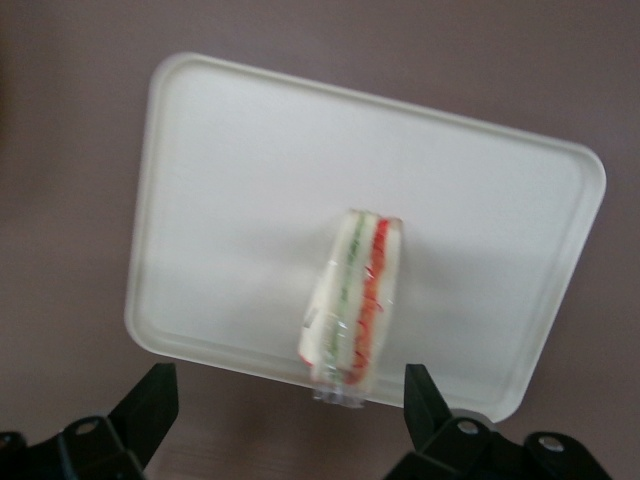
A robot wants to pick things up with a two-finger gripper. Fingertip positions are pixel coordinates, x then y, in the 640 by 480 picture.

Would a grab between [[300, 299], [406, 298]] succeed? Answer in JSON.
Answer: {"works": true}

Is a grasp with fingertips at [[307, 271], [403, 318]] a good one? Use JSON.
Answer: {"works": true}

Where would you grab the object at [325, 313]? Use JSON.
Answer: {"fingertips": [[305, 291], [401, 314]]}

